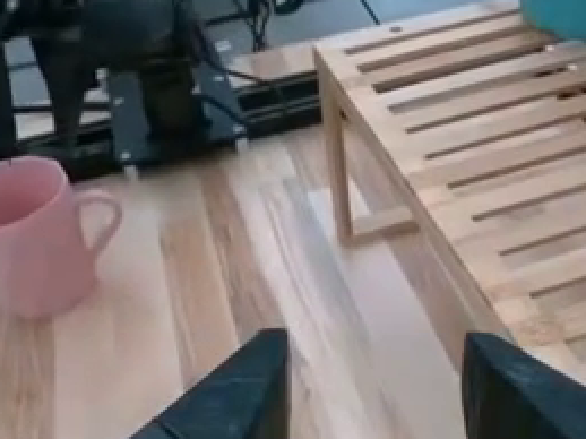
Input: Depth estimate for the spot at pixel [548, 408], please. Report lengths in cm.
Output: 7.7
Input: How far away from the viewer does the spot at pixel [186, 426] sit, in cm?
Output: 7.4
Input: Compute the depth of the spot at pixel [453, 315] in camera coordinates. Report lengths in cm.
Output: 53.2
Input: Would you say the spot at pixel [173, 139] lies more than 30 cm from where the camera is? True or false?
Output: true
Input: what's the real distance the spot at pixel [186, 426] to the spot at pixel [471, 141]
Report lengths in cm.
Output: 34.1
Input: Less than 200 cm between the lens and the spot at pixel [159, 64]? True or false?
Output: true
